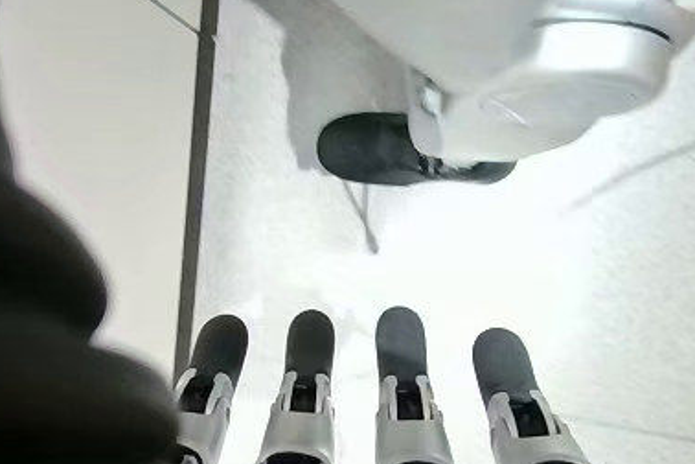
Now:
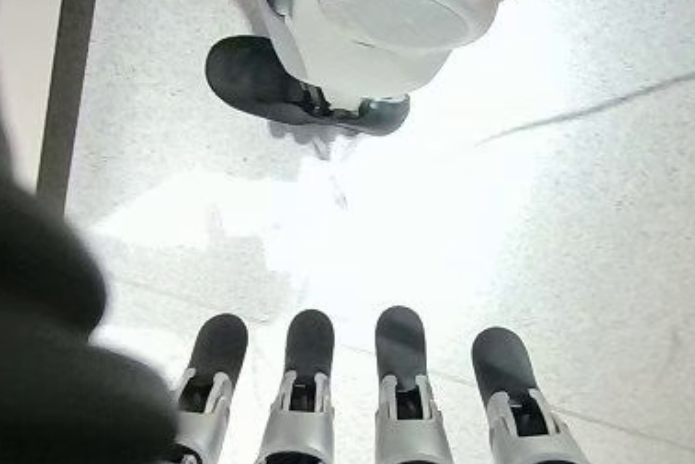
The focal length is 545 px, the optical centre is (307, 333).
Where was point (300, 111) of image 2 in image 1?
[413, 175]
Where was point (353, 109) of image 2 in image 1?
[466, 169]
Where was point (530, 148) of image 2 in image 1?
[651, 176]
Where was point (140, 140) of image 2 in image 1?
[258, 221]
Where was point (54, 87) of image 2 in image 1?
[184, 186]
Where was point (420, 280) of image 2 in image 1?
[547, 321]
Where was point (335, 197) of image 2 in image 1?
[449, 250]
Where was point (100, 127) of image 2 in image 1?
[221, 214]
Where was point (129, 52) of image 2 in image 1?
[243, 144]
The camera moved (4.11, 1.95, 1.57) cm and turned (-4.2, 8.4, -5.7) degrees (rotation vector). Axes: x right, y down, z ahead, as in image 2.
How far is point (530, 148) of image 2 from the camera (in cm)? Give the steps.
In image 1: (651, 176)
Lens distortion: small
Without the rotation = (651, 176) rotated by (4.2, -8.4, 5.7) degrees = (568, 175)
Parallax in x = 568 − 530 = 38 px
Pixels from centre = 568 − 307 = 261 px
Depth = (focal length × move right − pixels from centre × move ahead) / parallax = (545 × 4.11 − 261 × 1.57) / 38 = (2239.95 − 409.77) / 38 = 1830.18 / 38 = 48.2 cm
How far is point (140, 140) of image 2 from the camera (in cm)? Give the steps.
In image 1: (258, 221)
Lens distortion: small
Without the rotation = (258, 221) rotated by (4.2, -8.4, 5.7) degrees = (188, 167)
Parallax in x = 188 − 140 = 48 px
Pixels from centre = 188 − 307 = -119 px
Depth = (focal length × move right − pixels from centre × move ahead) / parallax = (545 × 4.11 − (-119) × 1.57) / 48 = (2239.95 − (-186.83)) / 48 = 2426.78 / 48 = 50.6 cm
